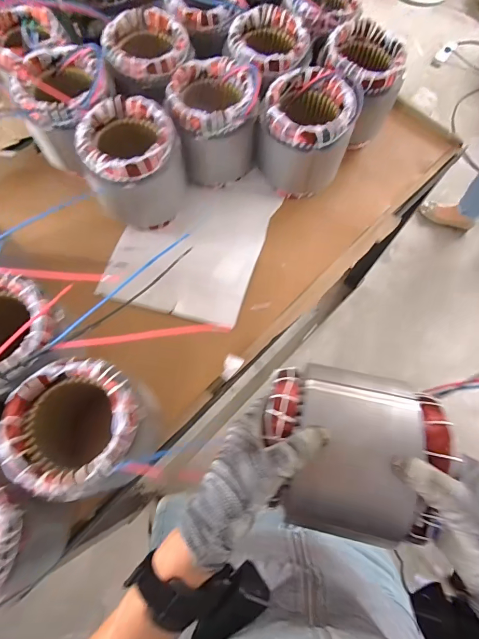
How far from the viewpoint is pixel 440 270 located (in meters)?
1.476

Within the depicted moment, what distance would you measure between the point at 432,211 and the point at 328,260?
120.2 cm

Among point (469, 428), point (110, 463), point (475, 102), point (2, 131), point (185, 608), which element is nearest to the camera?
point (185, 608)

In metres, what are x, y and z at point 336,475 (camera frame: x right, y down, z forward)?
(0.083, 0.134, 0.308)

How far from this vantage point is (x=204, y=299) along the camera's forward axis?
61.5 centimetres

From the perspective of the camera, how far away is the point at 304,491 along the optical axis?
12.45 inches

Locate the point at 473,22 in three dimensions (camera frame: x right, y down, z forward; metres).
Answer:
(1.271, -1.614, 1.923)

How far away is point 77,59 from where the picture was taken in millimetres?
591

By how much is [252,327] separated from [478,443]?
4.193 feet

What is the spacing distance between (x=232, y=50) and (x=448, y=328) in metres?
1.235

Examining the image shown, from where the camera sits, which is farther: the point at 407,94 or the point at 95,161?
the point at 407,94

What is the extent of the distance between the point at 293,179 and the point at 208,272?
0.730ft

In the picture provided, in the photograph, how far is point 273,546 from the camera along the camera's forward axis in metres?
0.421

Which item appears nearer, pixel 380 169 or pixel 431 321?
pixel 380 169

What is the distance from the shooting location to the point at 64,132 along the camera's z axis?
58.9cm

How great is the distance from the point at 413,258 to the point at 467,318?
0.337 meters

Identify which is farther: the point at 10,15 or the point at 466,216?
the point at 466,216

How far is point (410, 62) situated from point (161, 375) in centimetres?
210.6

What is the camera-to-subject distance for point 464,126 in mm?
1746

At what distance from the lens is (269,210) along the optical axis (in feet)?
2.231

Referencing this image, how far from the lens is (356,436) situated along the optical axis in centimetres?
30.2

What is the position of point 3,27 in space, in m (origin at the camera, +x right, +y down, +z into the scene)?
(-0.464, -0.577, 0.716)

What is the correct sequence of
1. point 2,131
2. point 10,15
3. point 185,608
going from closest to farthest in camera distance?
point 185,608
point 10,15
point 2,131
